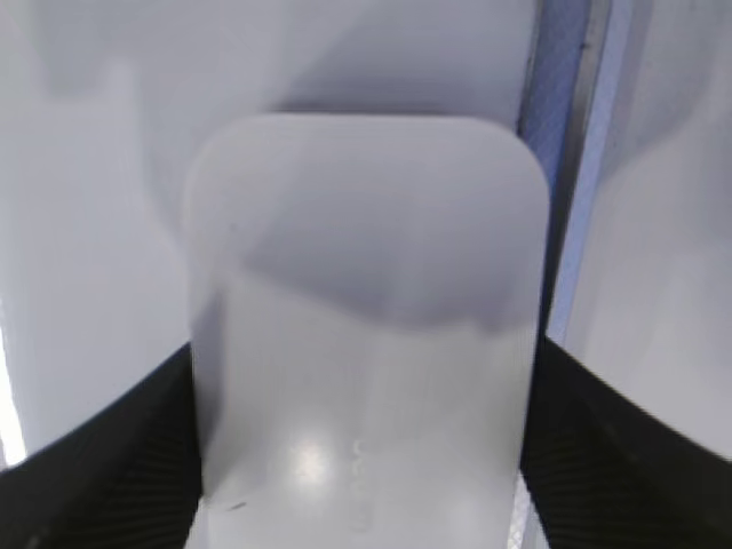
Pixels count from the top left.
[INFO] the eraser seen at (366, 321) distance to camera: 4 inches
[INFO] point (225, 461) depth: 4 inches
[INFO] point (406, 182) depth estimate: 4 inches
[INFO] depth to point (97, 300): 5 inches
[INFO] camera-to-point (596, 514) distance: 3 inches
[INFO] point (376, 335) observed depth: 4 inches
[INFO] point (446, 227) z distance from camera: 4 inches
